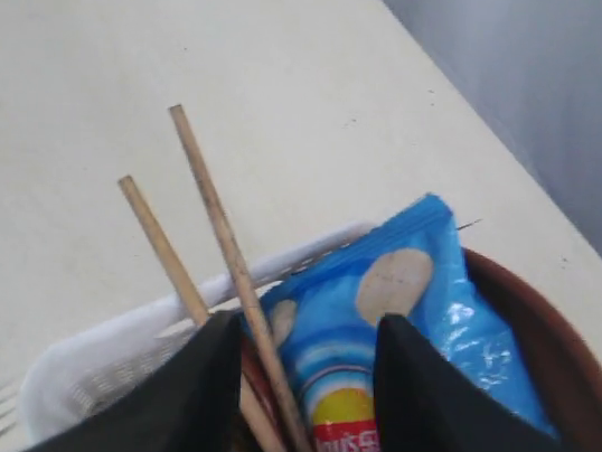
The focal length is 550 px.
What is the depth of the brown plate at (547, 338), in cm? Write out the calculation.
Actual span ~ 1.8 cm
Opposite edges: (531, 374), (585, 344)
Span in the image = sqrt((585 - 531)**2 + (374 - 344)**2) = 62 px
Depth = focal length * actual span / span in the image = 550 * 1.8 / 62 = 16.0 cm
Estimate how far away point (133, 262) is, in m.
0.275
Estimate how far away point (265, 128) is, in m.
0.330
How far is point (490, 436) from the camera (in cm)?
7.1
